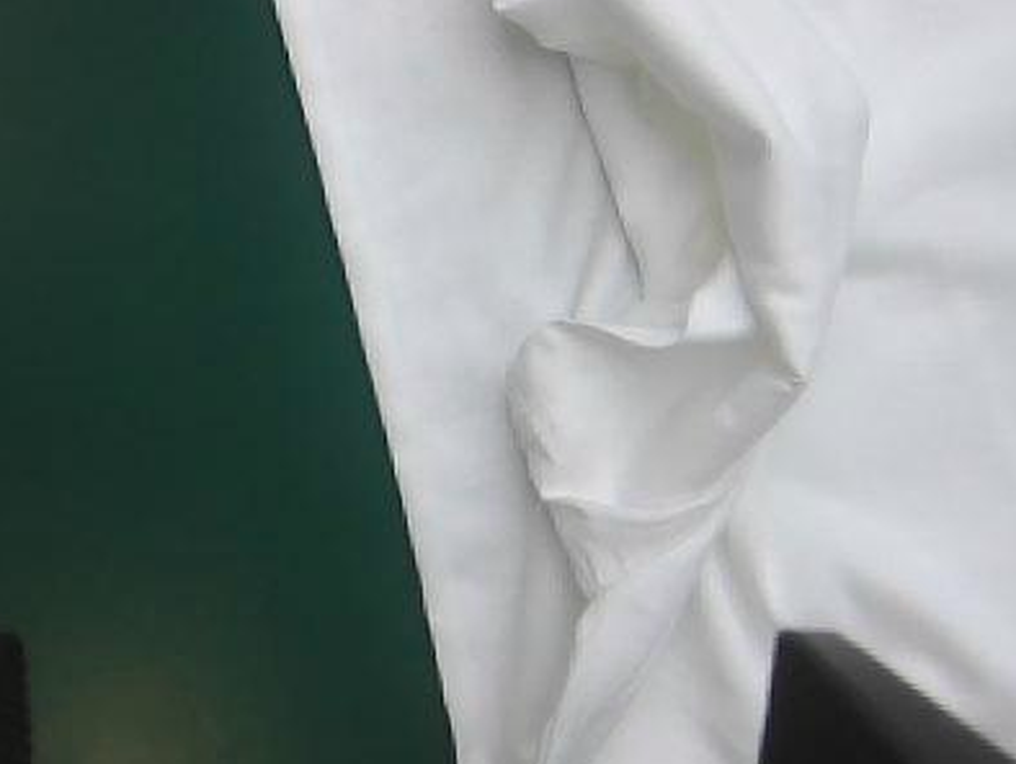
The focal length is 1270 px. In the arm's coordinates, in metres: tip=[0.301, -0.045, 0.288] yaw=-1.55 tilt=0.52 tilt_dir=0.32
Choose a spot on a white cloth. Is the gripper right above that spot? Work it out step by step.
White cloth: pixel (777, 166)
Spot straight below the gripper: (542, 607)
Error right in the image ≈ 0.060 m
Error up in the image ≈ 0.099 m
Image right, in the arm's axes = (cos(yaw), sin(yaw)) = (cos(-1.55), sin(-1.55)) = (0.021, -1.000)
Image up, in the arm's axes = (-sin(yaw), cos(yaw)) = (1.000, 0.021)
Move = error right × image right + error up × image up = 0.060 × (0.021, -1.000) + 0.099 × (1.000, 0.021) = (0.100, -0.058) m
Goal = tip + move = (0.301, -0.045) + (0.100, -0.058) = (0.401, -0.103) m
Distance to move = √(0.100² + (-0.058)²) = 0.116 m
Lined up (within 0.02 m)? 0.116 ≥ 0.02, so no
